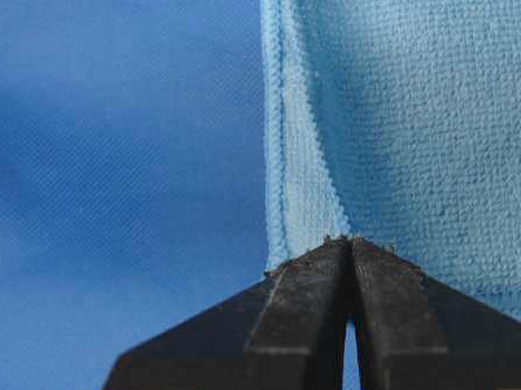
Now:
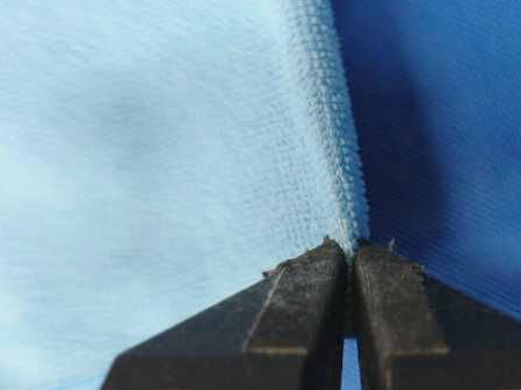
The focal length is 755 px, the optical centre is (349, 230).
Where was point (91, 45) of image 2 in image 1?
out of view
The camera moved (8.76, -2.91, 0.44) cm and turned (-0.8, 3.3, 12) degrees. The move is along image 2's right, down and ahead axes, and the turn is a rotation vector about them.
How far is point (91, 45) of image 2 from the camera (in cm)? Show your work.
Match in image 1: out of view, so can't triangulate
Depth by eye ≈ 18.7 cm
